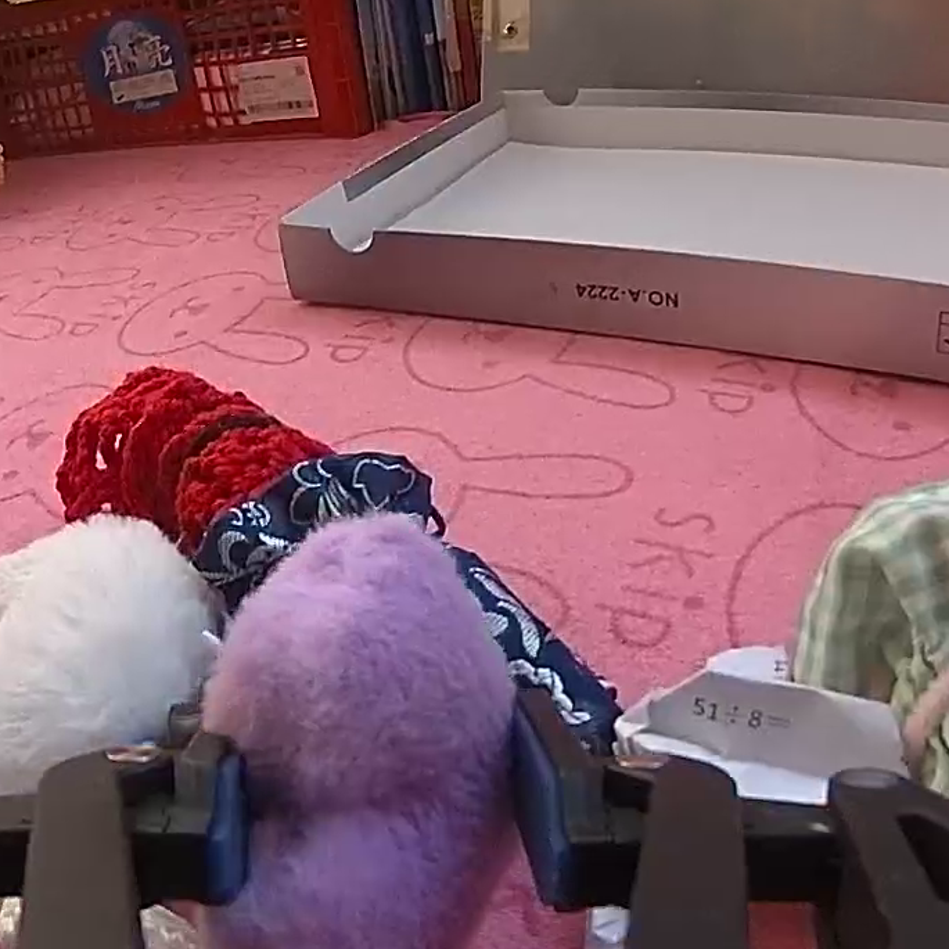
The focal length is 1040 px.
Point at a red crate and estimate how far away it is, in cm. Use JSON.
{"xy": [216, 46], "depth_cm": 66.9}
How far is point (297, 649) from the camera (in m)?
0.115
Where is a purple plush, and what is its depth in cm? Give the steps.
Pixel: (363, 690)
Edge pixels: (238, 748), (506, 748)
Size in the image = 506 - 238 = 268 px
Physical size: about 3.0 cm
Distance from the camera = focal length * physical size / size in the image = 1040 * 3.0 / 268 = 11.6 cm
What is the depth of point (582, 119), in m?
0.541
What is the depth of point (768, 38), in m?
0.496
